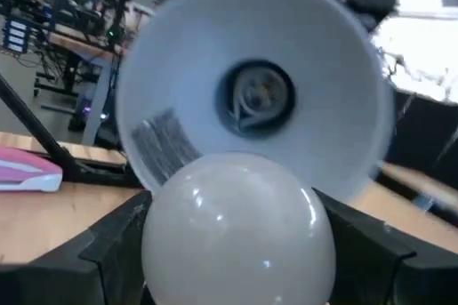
Prompt: How far are the pincers' tips from the bulb? Measure in inches.
Response: 1.3

